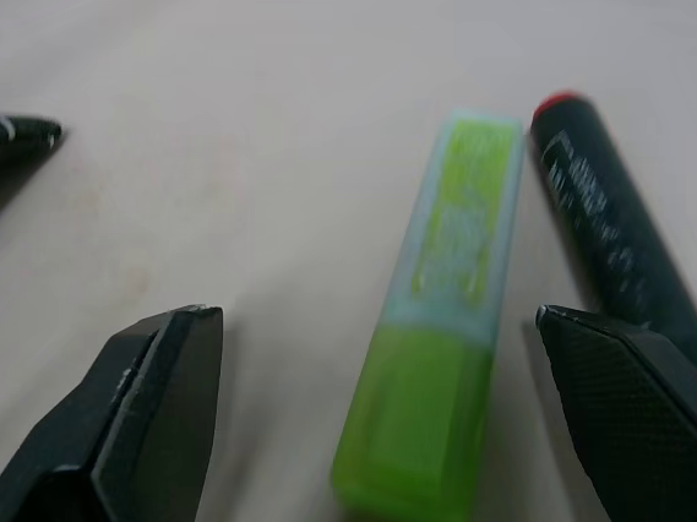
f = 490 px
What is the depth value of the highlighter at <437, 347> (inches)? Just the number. 3.5
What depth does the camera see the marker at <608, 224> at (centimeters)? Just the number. 11.1
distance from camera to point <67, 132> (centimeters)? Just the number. 15.0
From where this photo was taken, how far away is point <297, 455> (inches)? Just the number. 3.5
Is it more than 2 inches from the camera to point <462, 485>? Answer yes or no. Yes.
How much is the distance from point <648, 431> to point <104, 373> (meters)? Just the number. 0.074
